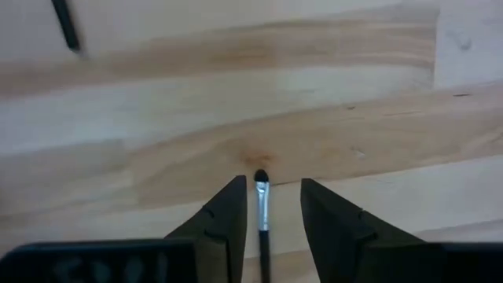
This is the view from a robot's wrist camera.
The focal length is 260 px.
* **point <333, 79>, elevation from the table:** 0.0 in.
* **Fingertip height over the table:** 1.2 in.
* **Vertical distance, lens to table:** 5.1 in.
